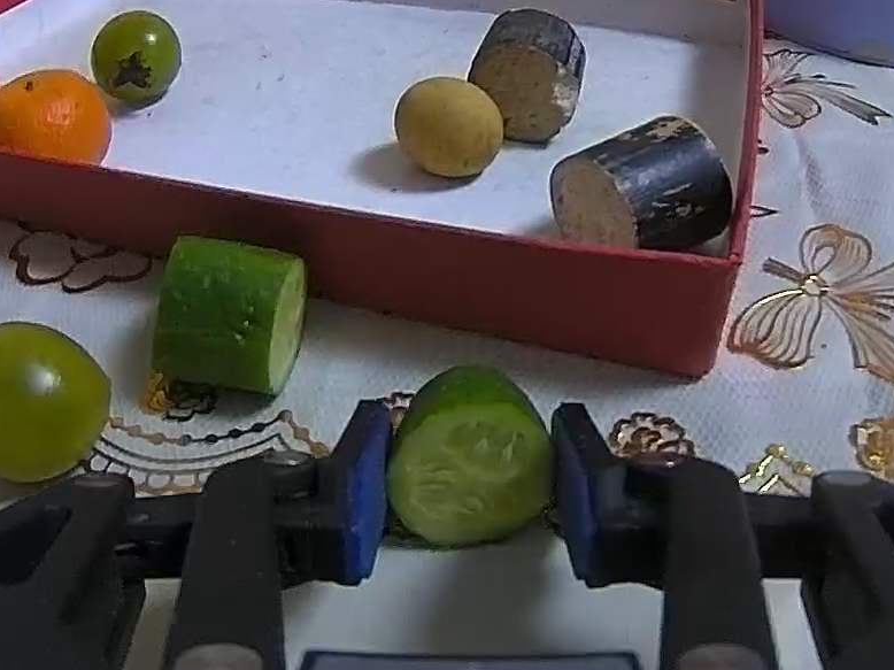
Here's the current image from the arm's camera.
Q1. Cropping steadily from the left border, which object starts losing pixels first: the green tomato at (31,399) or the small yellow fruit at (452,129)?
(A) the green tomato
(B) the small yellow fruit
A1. (A) the green tomato

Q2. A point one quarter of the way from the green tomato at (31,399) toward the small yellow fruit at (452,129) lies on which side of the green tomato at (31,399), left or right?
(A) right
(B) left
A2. (A) right

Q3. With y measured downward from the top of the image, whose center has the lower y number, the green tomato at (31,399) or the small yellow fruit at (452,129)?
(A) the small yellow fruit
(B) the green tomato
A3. (A) the small yellow fruit

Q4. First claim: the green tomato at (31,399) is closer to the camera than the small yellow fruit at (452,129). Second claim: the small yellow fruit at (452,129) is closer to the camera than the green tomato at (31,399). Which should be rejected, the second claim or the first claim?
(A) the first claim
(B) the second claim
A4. (B) the second claim

